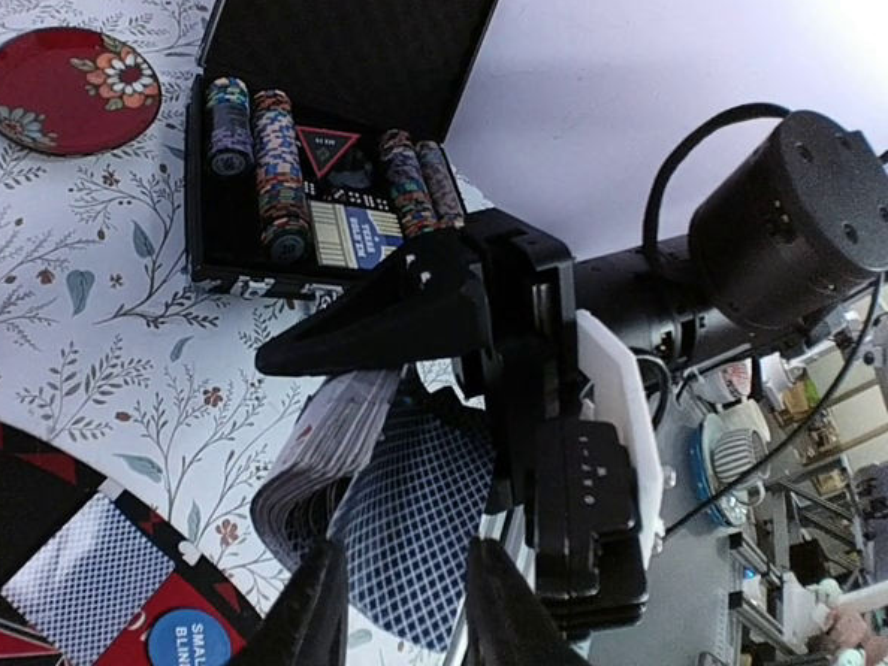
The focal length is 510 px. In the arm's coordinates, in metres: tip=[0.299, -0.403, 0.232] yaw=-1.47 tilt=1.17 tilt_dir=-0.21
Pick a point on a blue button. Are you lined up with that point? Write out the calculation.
Blue button: pixel (189, 636)
Going straight down, the gripper lands at: (298, 571)
Offset right in the image ≈ 0.012 m (as if seen from straight overhead; perspective puts the point's pixel left of the landing spot)
Offset up in the image ≈ -0.034 m
Image right, in the arm's axes = (cos(yaw), sin(yaw)) = (cos(-1.47), sin(-1.47)) = (0.101, -0.995)
Image up, in the arm's axes = (-sin(yaw), cos(yaw)) = (0.995, 0.101)
Move = offset right × image right + offset up × image up = 0.012 × (0.101, -0.995) + (-0.034) × (0.995, 0.101) = (-0.033, -0.015) m
Target = tip + move = (0.299, -0.403) + (-0.033, -0.015) = (0.266, -0.418) m
Distance to move = √((-0.033)² + (-0.015)²) = 0.036 m
Lined up (within 0.02 m)? 0.036 ≥ 0.02, so no
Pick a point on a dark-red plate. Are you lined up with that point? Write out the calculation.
Dark-red plate: pixel (66, 91)
Going straight down, the gripper lands at: (298, 571)
Offset right in the image ≈ -0.188 m
Offset up in the image ≈ 0.315 m
Image right, in the arm's axes = (cos(yaw), sin(yaw)) = (cos(-1.47), sin(-1.47)) = (0.101, -0.995)
Image up, in the arm's axes = (-sin(yaw), cos(yaw)) = (0.995, 0.101)
Move = offset right × image right + offset up × image up = -0.188 × (0.101, -0.995) + 0.315 × (0.995, 0.101) = (0.294, 0.219) m
Target = tip + move = (0.299, -0.403) + (0.294, 0.219) = (0.593, -0.184) m
Distance to move = √(0.294² + 0.219²) = 0.367 m
Lined up (within 0.02 m)? 0.367 ≥ 0.02, so no
